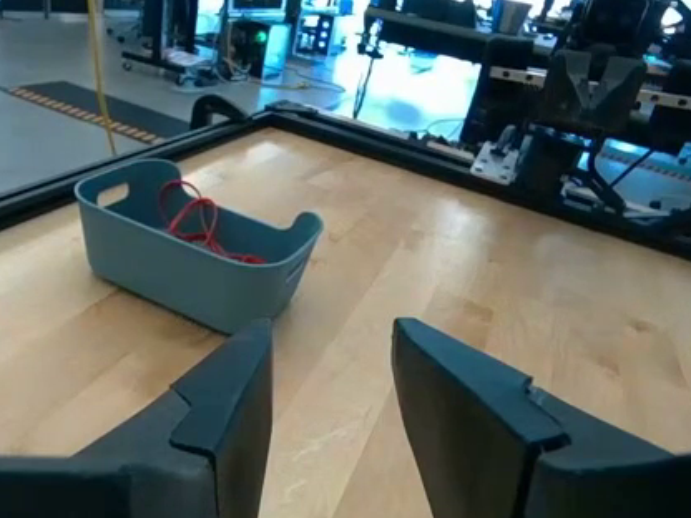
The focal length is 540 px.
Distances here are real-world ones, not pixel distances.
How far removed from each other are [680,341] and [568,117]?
0.207 meters

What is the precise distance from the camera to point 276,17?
4735mm

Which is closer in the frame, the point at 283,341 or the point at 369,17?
the point at 283,341

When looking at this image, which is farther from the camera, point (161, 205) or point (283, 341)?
point (161, 205)

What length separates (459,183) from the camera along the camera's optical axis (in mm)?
707

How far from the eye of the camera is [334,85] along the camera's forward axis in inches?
185.76

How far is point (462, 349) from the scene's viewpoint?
9.3 cm

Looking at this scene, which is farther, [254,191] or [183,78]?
[183,78]

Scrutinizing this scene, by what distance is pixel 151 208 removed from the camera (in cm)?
40.6

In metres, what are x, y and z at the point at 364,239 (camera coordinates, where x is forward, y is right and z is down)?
(0.506, 0.016, -0.018)

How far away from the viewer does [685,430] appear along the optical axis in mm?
368

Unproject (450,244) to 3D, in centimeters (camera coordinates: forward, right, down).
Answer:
(54.0, 10.1, -1.4)

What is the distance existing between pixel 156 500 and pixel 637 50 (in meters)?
0.562

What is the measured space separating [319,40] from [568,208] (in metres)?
4.888

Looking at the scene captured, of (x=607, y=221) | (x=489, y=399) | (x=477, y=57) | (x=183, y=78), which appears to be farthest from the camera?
(x=183, y=78)

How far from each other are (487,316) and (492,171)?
0.328 meters

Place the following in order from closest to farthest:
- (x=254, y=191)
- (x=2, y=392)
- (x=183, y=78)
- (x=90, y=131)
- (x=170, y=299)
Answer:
(x=2, y=392) < (x=170, y=299) < (x=254, y=191) < (x=90, y=131) < (x=183, y=78)

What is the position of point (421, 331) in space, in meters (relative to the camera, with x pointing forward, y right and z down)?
(0.100, 0.013, 0.013)

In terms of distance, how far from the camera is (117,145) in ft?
9.433

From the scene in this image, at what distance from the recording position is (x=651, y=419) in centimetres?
37.0

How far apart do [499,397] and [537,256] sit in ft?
1.702

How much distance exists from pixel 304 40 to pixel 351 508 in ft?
17.451

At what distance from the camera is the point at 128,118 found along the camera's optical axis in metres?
3.318
